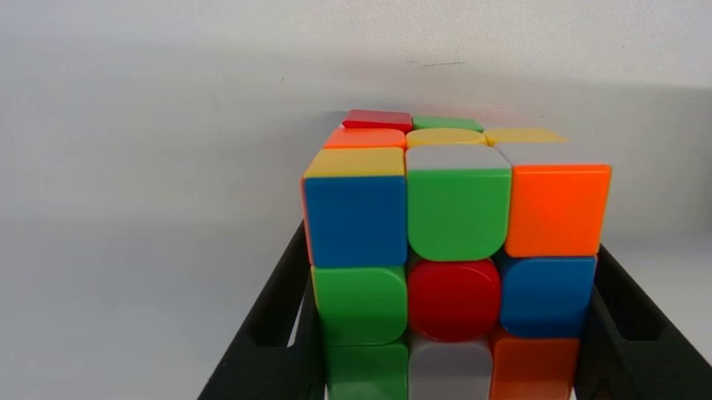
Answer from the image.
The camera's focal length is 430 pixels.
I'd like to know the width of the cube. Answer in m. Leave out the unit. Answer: 0.020
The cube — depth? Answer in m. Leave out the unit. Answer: 0.088
